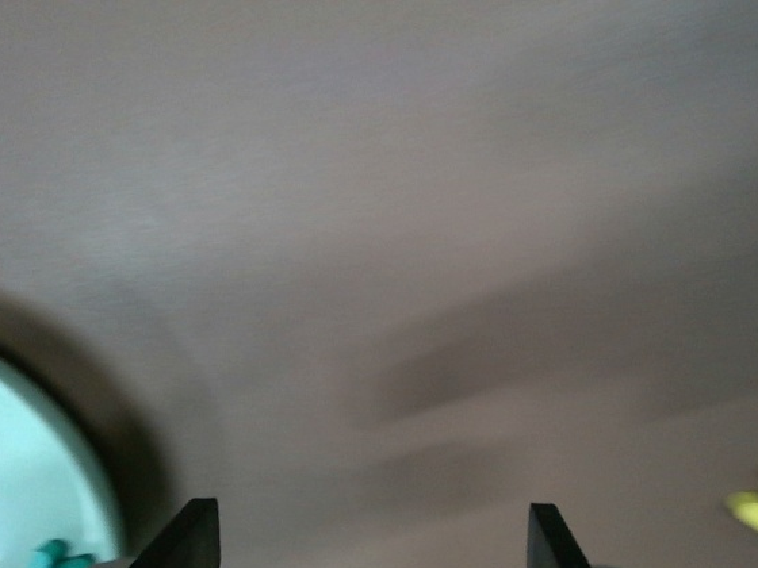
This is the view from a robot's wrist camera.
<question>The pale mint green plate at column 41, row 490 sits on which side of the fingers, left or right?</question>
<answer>Left.</answer>
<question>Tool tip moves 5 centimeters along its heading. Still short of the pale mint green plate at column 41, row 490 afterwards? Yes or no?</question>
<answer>Yes.</answer>
